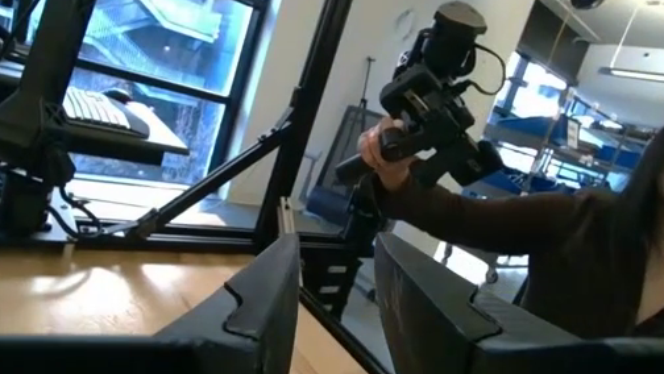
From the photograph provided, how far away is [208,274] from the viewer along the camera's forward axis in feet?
2.000

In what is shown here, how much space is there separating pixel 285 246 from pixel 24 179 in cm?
54.9

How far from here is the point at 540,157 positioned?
10.864 feet

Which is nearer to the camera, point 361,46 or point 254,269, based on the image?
point 254,269

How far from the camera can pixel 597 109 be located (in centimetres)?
407.2

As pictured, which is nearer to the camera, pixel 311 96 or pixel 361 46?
pixel 311 96

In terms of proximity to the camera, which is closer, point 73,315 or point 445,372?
point 445,372

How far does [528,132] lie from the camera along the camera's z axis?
3.354 m

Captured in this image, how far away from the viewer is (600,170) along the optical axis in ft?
11.517

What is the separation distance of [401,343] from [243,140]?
3.096 m

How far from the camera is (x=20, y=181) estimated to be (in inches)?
19.51

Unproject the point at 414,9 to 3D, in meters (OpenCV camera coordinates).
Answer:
(0.605, -1.316, 3.181)

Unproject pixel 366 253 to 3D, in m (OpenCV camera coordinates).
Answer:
(0.070, 0.137, 0.896)

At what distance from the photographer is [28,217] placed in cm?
50.9

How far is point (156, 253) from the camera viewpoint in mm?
613

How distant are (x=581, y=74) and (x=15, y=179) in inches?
186.17

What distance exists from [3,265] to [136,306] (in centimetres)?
16.1
